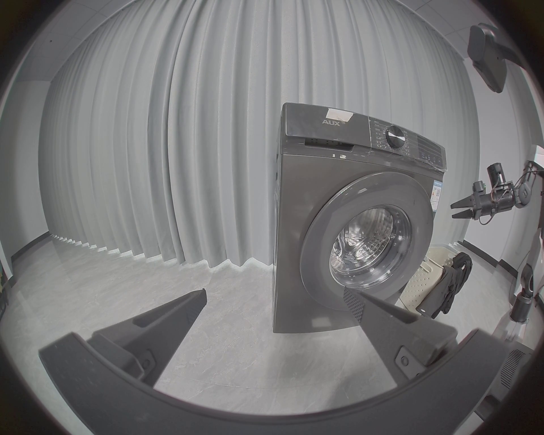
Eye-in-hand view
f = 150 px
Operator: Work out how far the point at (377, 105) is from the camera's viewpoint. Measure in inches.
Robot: 28.0 in
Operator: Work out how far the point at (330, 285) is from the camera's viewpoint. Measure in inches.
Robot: 16.4 in
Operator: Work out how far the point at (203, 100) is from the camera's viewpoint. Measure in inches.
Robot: 25.9 in
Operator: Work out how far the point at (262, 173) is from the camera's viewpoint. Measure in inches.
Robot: 32.8 in
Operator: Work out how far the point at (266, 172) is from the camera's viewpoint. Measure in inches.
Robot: 32.4 in
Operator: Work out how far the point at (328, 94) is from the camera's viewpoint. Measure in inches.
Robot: 26.8 in
